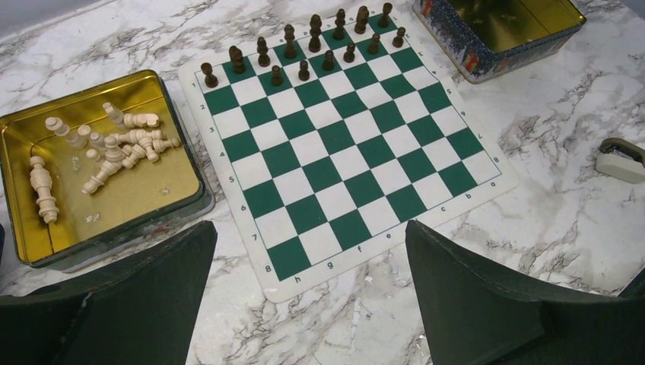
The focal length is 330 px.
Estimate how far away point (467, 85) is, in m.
0.457
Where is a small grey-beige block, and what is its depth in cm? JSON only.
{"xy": [620, 160], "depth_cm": 39.9}
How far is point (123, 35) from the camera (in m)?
0.457
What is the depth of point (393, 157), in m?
0.407
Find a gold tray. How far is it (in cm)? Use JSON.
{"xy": [144, 198], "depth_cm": 36.7}
